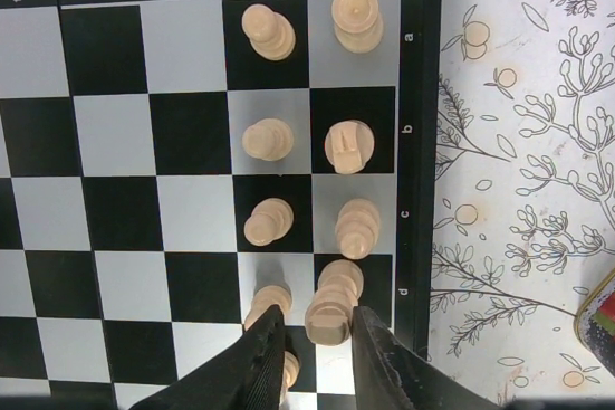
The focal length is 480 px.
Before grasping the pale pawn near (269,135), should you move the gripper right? No
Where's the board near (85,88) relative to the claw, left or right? I'm going with left.
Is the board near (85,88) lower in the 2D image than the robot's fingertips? No.
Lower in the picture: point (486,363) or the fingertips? In the picture, point (486,363) appears lower than the fingertips.
